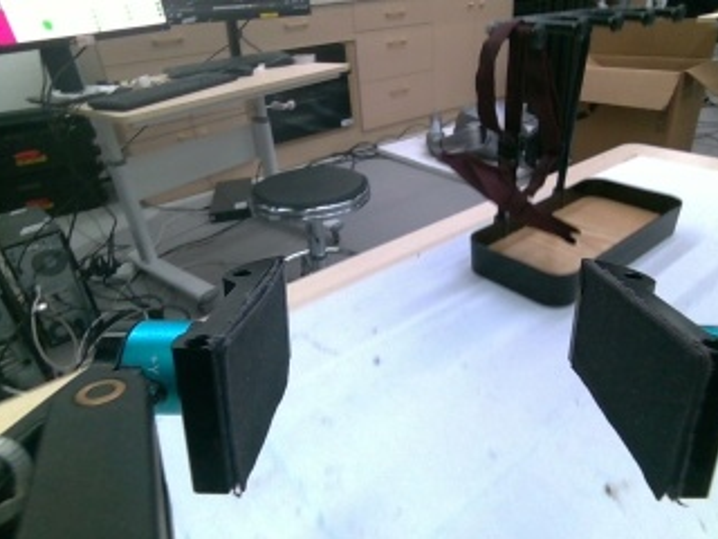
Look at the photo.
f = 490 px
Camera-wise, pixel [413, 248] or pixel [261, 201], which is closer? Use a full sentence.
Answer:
The nearer to the camera, of pixel [413, 248] and pixel [261, 201], is pixel [413, 248].
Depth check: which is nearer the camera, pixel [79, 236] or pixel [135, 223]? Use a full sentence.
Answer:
Of pixel [135, 223] and pixel [79, 236], the one nearer the lens is pixel [135, 223].
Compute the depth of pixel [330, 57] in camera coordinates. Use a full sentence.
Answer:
Pixel [330, 57] appears at a camera distance of 266cm.
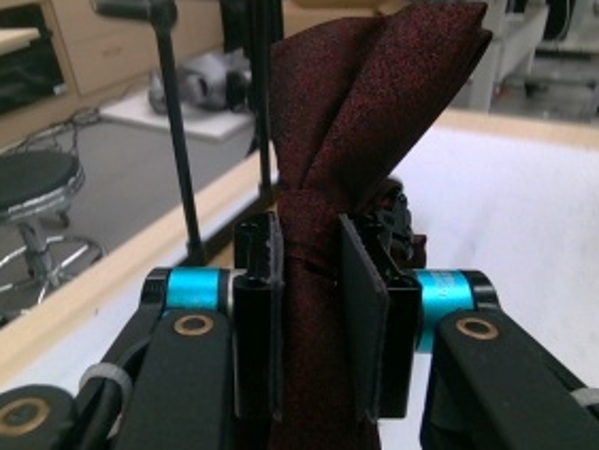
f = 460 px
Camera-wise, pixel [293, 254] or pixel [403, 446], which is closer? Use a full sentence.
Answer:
The nearer to the camera, of pixel [293, 254] and pixel [403, 446], is pixel [293, 254].
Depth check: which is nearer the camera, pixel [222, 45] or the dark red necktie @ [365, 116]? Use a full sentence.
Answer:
Of the dark red necktie @ [365, 116] and pixel [222, 45], the one nearer the lens is the dark red necktie @ [365, 116].
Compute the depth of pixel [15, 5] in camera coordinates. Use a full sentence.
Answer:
Pixel [15, 5] appears at a camera distance of 214cm.
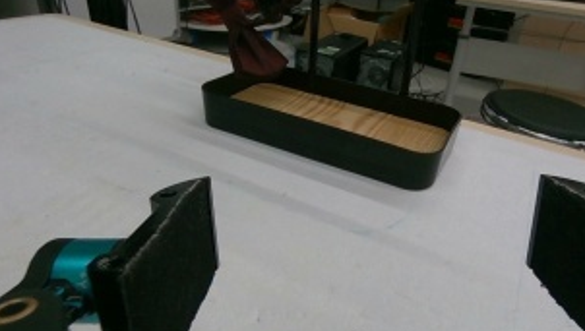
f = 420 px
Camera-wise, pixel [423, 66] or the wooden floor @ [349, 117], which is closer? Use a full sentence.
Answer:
The nearer to the camera, of pixel [423, 66] and the wooden floor @ [349, 117], is the wooden floor @ [349, 117].
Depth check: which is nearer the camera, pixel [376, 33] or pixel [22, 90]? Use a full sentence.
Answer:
Of pixel [22, 90] and pixel [376, 33], the one nearer the lens is pixel [22, 90].
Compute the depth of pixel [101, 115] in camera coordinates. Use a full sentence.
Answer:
Pixel [101, 115] appears at a camera distance of 36cm.
